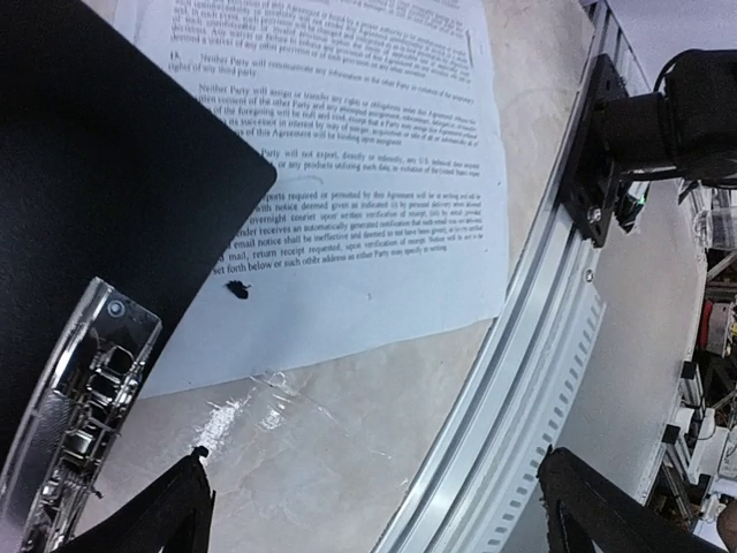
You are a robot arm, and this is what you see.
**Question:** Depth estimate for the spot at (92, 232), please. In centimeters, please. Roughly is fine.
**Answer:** Close to 11 centimetres.

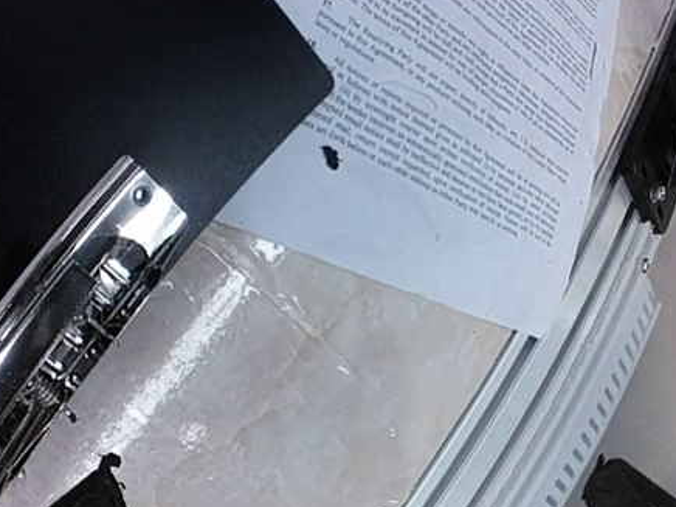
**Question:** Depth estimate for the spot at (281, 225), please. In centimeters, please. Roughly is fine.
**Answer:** Close to 18 centimetres.

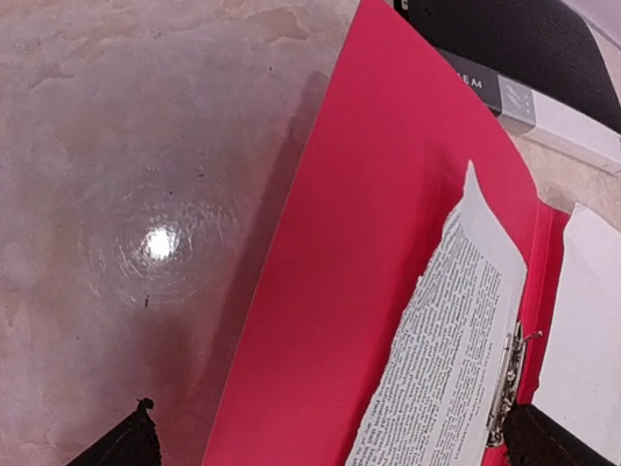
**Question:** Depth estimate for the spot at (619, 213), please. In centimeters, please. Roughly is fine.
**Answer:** Close to 38 centimetres.

